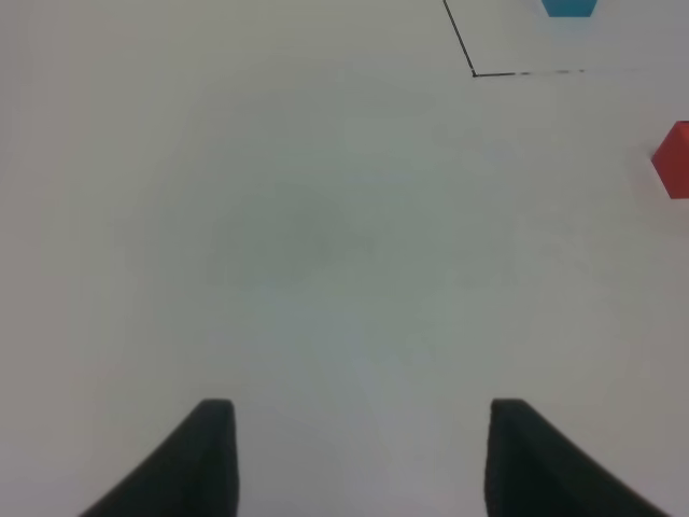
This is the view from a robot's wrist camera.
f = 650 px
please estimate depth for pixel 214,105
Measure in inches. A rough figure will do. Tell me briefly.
The camera sees pixel 214,105 at a depth of 20 inches.
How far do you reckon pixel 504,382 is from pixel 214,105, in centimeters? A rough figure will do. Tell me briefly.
Pixel 504,382 and pixel 214,105 sit about 29 centimeters from each other.
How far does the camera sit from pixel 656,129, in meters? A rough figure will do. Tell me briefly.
The camera is separated from pixel 656,129 by 0.52 meters.
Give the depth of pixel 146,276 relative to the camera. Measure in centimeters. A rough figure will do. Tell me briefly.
The range from the camera to pixel 146,276 is 41 centimeters.
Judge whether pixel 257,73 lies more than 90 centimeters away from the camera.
Nope
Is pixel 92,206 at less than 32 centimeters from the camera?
Nope
